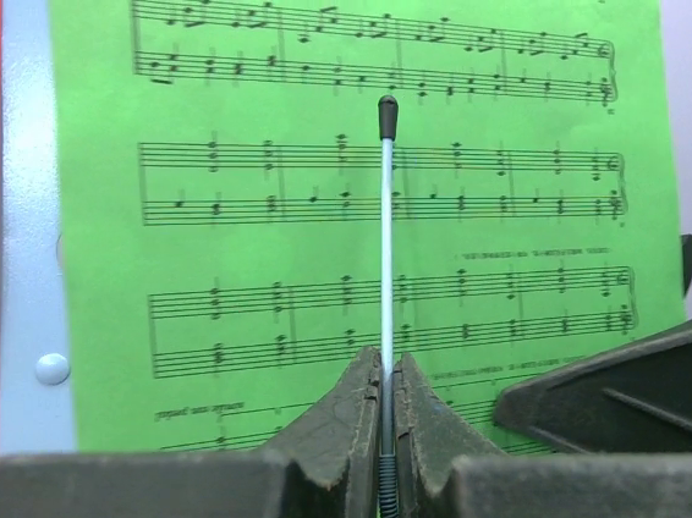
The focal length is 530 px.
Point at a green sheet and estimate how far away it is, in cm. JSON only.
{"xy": [219, 92], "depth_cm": 15.1}
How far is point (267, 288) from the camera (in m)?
0.155
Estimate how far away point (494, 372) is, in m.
0.177
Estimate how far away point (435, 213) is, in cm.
17.2
